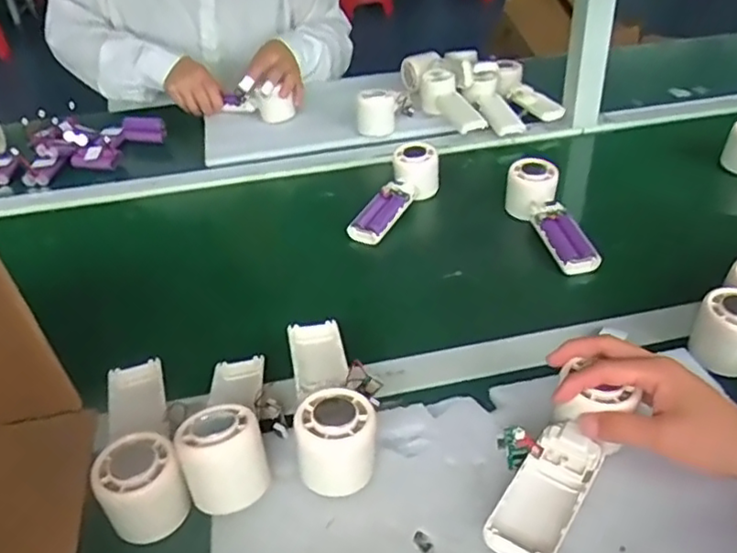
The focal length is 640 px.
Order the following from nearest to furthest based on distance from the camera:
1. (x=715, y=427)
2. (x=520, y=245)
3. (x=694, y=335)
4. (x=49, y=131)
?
1. (x=715, y=427)
2. (x=694, y=335)
3. (x=520, y=245)
4. (x=49, y=131)

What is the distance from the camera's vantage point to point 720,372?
0.535 m

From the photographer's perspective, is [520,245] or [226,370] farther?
[520,245]

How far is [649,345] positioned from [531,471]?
211 millimetres

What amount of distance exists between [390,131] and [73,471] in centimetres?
63.7

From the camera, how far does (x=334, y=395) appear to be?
45.2cm

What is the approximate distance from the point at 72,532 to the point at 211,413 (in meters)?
0.123

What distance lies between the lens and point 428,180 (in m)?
0.792

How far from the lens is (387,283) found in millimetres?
687

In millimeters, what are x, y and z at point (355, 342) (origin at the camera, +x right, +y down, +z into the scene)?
(-14, 71, 684)

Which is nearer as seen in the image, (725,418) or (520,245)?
(725,418)

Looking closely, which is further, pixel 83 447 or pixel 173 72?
pixel 173 72

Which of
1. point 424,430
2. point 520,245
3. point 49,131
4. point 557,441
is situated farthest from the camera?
point 49,131

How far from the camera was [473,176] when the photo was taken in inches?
33.64

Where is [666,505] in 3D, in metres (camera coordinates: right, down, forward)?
(0.201, 0.155, 0.432)

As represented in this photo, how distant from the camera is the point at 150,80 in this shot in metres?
1.049

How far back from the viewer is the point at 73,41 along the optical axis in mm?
1079

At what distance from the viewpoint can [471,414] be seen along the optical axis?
0.502m

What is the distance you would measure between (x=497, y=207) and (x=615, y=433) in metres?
0.401

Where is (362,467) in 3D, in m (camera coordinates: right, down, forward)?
(-0.004, 0.131, 0.441)

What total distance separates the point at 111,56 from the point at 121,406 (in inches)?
28.66

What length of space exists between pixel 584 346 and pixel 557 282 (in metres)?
0.205

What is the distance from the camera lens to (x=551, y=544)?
390 mm
